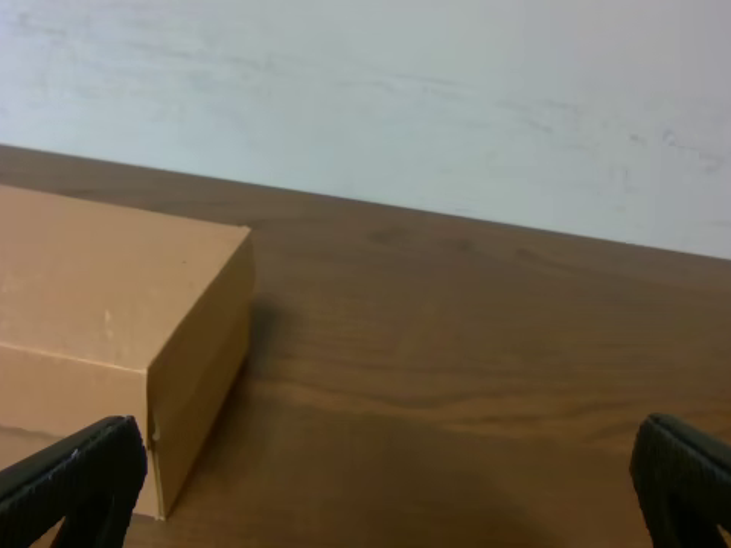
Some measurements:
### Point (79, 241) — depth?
26.1 cm

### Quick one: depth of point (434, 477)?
28.9 cm

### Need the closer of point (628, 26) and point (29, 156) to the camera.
Point (628, 26)

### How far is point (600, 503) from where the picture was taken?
28.8 cm

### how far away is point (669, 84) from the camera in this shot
52.6 cm

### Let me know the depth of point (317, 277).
45.7 cm

